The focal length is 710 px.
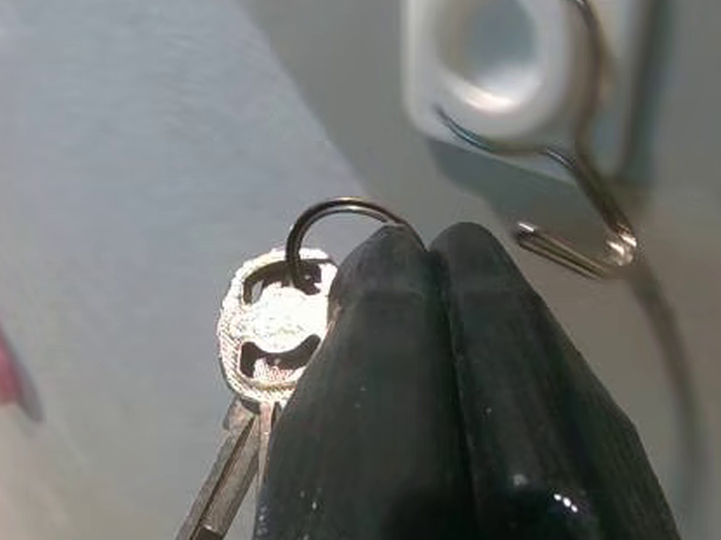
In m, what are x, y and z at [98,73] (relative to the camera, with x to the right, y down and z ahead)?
(-0.087, -0.065, 0.229)

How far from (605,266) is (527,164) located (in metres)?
0.021

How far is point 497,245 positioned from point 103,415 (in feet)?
1.092

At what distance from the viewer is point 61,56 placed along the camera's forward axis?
0.243 metres

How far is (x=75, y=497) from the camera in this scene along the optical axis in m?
0.488

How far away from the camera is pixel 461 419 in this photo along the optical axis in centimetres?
6.6

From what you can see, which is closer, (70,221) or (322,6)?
(322,6)

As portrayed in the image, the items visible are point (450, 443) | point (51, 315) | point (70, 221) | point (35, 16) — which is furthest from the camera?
point (51, 315)

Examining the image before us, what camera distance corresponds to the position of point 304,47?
0.151 metres

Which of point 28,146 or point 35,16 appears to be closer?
point 35,16

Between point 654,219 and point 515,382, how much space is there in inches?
2.13

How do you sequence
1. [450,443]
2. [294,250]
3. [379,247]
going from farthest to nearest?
[294,250]
[379,247]
[450,443]

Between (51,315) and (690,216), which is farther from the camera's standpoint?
(51,315)

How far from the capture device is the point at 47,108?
0.883ft

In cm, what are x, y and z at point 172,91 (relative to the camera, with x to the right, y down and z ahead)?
(-5.4, -5.2, 20.1)

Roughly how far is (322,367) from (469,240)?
0.032m

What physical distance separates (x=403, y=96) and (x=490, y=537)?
3.64 inches

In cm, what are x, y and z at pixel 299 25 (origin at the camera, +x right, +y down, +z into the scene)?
(-1.3, -5.3, 15.0)

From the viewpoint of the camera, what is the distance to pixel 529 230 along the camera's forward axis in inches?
4.86

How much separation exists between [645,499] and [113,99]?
0.695 ft

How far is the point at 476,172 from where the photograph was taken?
127mm

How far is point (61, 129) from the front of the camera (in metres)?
0.268

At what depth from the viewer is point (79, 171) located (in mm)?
271
